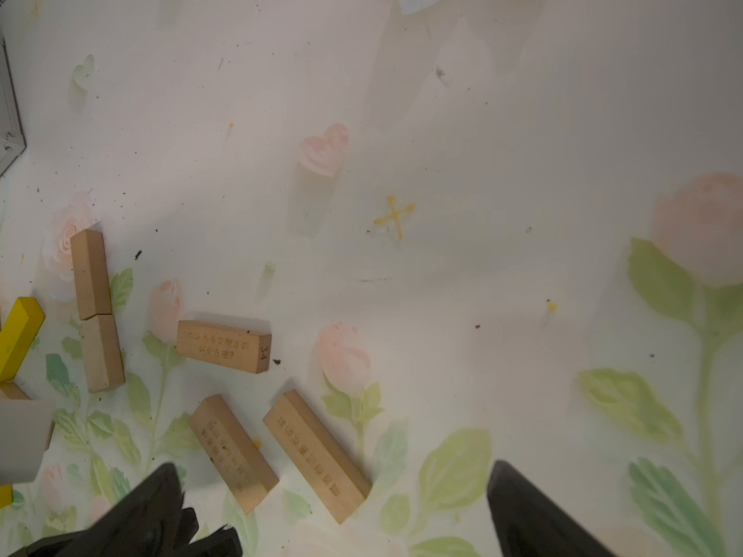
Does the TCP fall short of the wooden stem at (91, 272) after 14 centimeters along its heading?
Yes.

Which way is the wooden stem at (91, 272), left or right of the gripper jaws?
Left.

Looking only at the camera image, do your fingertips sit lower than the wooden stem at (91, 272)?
Yes.

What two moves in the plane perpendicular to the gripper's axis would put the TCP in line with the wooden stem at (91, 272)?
Left 22.0 centimeters and down 2.3 centimeters.

